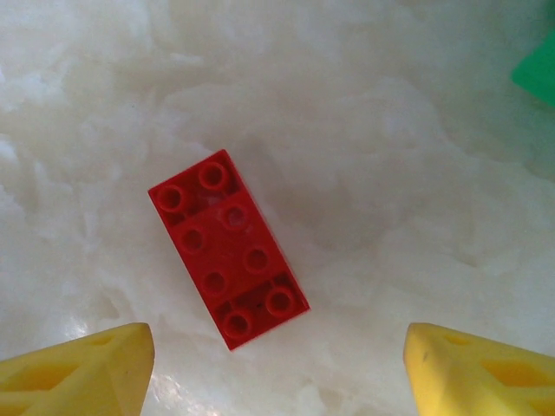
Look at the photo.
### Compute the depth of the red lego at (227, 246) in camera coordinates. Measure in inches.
4.6 in

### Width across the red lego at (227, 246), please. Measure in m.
0.031 m

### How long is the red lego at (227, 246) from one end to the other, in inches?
2.5 in

